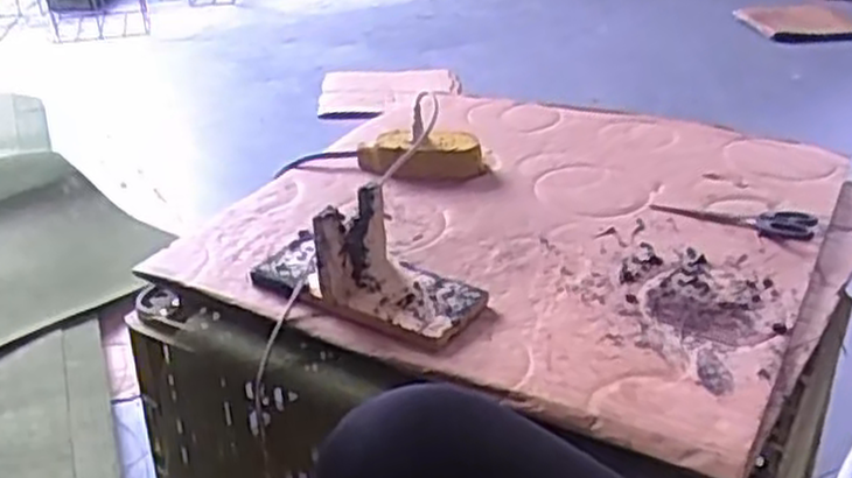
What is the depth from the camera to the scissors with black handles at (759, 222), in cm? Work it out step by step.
Opposite edges: (650, 208), (818, 222)
Actual size parallel to the image plane ≈ 16.3 cm
Apparent size = √((818 - 650)² + (222 - 208)²) = 169 px
Focal length ≈ 900 px
Depth = focal length × actual size / apparent size = 900 × 16.3 / 169 = 86.8 cm
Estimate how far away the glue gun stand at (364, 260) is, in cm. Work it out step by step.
Opposite edges: (314, 216), (443, 345)
Actual size parallel to the image plane ≈ 15.7 cm
Apparent size = √((443 - 314)² + (345 - 216)²) = 182 px
Depth = focal length × actual size / apparent size = 900 × 15.7 / 182 = 77.6 cm
